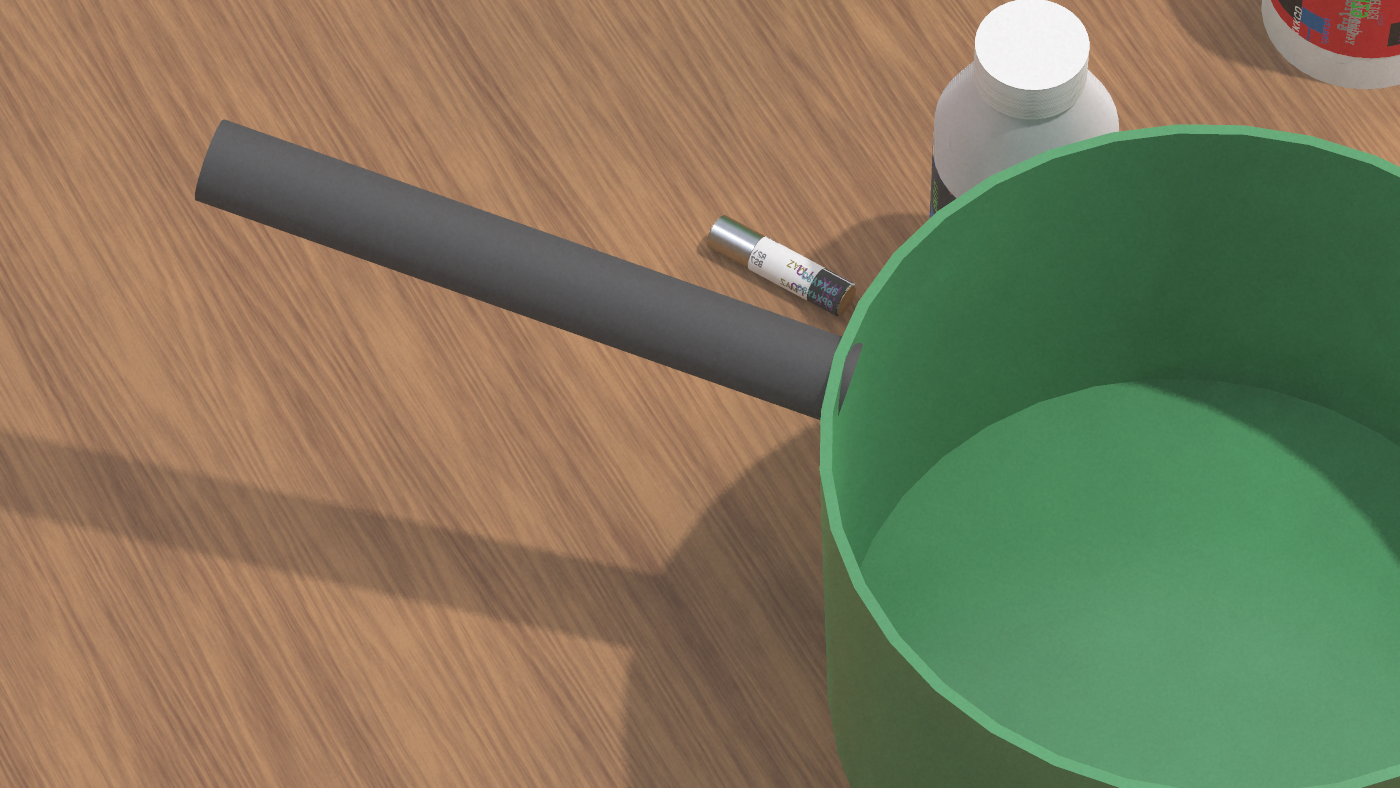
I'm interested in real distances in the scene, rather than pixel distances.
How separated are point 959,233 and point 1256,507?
0.132 meters

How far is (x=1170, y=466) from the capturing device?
134.6cm

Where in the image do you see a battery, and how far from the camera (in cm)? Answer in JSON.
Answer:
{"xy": [781, 265], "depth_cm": 137.8}

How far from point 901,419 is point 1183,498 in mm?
87

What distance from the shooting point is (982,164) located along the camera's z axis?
1.302 metres

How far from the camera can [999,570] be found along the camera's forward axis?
1329mm

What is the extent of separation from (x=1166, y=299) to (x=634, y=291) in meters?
0.173

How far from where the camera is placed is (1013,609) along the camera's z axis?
4.338 feet

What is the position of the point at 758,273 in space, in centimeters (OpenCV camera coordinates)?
(1.6, -3.4, 138.3)

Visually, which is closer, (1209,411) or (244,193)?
(244,193)

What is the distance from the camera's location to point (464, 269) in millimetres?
1236

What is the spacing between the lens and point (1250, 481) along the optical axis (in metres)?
1.343

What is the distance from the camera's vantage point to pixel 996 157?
1.299 metres

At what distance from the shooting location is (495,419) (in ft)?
4.471

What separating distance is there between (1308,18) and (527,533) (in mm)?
272

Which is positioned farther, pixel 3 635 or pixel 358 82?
pixel 358 82

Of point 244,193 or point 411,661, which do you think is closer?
point 244,193

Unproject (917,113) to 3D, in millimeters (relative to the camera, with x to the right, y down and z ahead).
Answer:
(63, -81, 1418)
